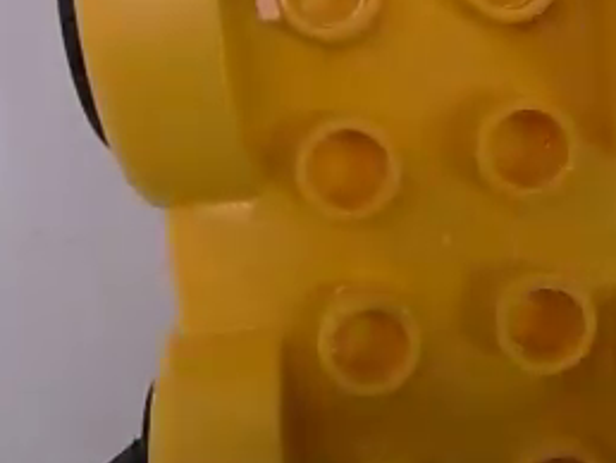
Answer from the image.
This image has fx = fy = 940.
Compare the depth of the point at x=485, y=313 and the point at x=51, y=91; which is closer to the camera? The point at x=485, y=313.
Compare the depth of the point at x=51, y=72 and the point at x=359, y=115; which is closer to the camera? The point at x=359, y=115.
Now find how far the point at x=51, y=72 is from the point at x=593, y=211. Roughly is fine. 0.09m.
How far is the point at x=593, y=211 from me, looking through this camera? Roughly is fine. 0.08m.
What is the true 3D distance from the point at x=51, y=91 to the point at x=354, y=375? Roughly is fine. 0.08m.
